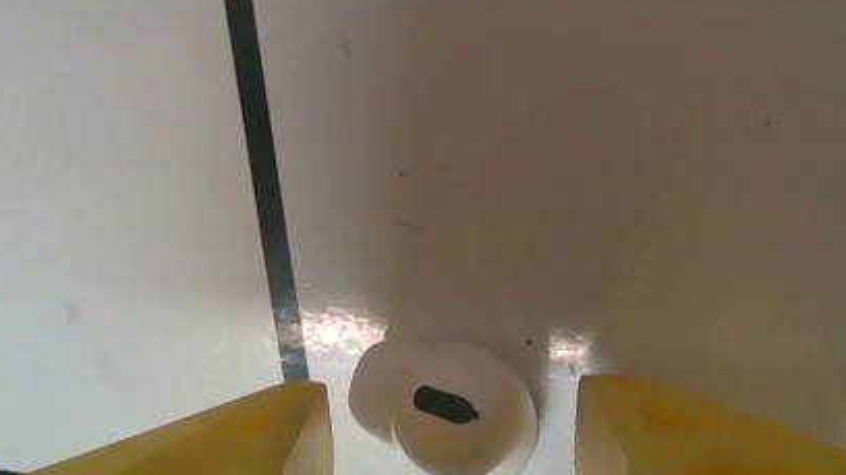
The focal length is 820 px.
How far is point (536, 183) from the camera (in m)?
0.094
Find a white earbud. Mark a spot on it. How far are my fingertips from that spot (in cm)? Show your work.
Where the fingertips would meet: pixel (452, 420), depth ~ 9.3 cm
White earbud: pixel (444, 420), depth ~ 9.4 cm
Ahead = object depth - fingertip depth = 9.4 - 9.3 = 0.1 cm
Right of the fingertips ~ -0.1 cm
Down from the fingertips ~ 0.0 cm
Straight-line distance = sqrt(ahead**2 + right**2 + down**2) = sqrt(0.1**2 + (-0.1)**2 + 0.0**2) = 0.1 cm
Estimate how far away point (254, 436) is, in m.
0.075
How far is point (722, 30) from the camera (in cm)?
8.4
